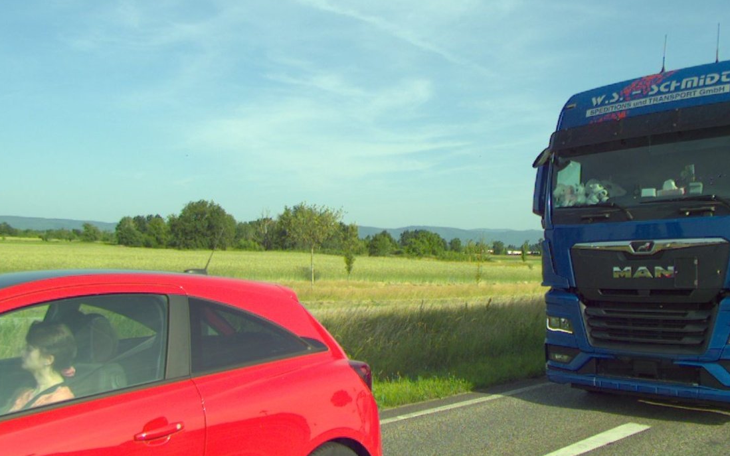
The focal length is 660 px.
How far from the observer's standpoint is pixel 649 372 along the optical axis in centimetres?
739

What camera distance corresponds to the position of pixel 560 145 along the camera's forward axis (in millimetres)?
8044

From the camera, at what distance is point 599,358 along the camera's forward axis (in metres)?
7.49

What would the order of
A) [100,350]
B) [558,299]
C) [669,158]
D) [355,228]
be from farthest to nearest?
[355,228] > [669,158] > [558,299] > [100,350]

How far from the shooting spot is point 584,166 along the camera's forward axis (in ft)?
29.4

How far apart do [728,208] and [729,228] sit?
19 cm

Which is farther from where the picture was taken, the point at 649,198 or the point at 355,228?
the point at 355,228

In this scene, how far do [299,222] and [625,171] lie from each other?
25605mm

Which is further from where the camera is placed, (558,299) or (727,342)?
(558,299)

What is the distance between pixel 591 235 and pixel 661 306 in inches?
40.2

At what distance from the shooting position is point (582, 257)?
7.67 m

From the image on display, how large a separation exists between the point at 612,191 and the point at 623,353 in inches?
88.6

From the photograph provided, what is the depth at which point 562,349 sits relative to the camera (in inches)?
310

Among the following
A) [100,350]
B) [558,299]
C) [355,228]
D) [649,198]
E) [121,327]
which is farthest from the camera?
[355,228]

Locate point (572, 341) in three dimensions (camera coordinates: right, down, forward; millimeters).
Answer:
(2341, 1255, 7717)

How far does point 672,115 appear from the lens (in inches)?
290

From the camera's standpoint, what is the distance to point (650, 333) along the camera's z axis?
284 inches

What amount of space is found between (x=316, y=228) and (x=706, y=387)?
2657 cm

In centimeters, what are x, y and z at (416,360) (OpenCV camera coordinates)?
(82, 211, 1090)

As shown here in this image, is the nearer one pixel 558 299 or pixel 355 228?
pixel 558 299

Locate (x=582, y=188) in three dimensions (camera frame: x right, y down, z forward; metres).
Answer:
(2.47, -0.43, 7.86)

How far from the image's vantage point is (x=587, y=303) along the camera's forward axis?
812cm

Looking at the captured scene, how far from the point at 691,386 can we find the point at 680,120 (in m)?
2.61
